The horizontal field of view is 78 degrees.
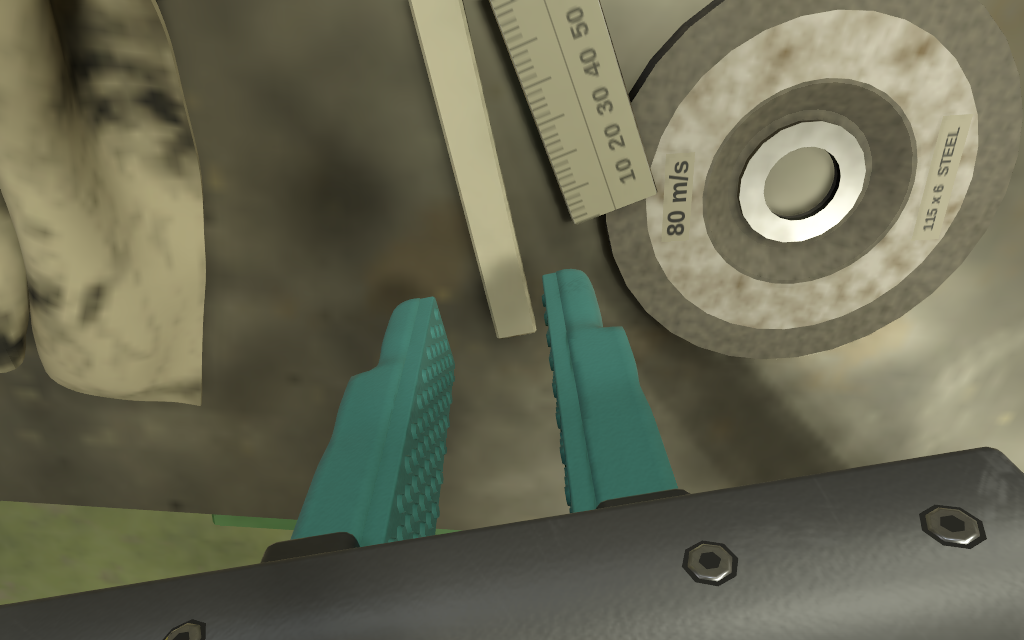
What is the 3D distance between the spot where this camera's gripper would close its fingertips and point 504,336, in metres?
0.053

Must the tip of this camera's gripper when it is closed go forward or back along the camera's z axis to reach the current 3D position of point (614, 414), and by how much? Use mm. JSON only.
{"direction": "back", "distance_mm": 56}

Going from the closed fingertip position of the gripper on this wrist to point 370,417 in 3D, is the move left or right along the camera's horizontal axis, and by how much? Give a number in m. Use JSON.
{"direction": "left", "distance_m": 0.021}

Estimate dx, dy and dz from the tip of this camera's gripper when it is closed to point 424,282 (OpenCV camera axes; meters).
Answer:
(-0.024, -0.012, 0.050)

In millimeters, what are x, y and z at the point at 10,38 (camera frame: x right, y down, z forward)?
(-104, -58, 132)

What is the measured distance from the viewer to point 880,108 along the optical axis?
17.2cm

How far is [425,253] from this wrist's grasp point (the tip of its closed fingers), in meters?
0.055

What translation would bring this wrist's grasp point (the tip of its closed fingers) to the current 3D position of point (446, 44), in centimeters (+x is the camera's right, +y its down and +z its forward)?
(-1.3, -7.1, 1.0)

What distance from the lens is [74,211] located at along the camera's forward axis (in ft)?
0.519

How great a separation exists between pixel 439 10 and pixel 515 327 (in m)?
0.093

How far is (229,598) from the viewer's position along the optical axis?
65 mm

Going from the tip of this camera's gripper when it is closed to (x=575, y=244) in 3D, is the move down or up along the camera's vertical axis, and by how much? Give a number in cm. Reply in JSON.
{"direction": "up", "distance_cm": 2.3}

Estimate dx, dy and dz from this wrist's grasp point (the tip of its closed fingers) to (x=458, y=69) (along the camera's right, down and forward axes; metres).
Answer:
(-0.010, -0.065, 0.013)

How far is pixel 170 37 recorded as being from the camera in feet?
0.547

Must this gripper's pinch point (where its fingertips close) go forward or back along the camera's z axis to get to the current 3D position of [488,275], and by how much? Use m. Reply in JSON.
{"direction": "forward", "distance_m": 0.042}

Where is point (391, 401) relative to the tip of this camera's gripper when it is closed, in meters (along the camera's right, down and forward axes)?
(-0.018, 0.014, -0.040)

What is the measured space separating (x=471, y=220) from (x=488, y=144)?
0.89 inches

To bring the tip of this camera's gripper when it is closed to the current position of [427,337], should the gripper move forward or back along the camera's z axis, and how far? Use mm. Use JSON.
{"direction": "back", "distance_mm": 19}

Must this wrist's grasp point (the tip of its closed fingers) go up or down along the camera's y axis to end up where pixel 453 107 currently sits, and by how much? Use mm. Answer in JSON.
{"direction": "up", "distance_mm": 57}
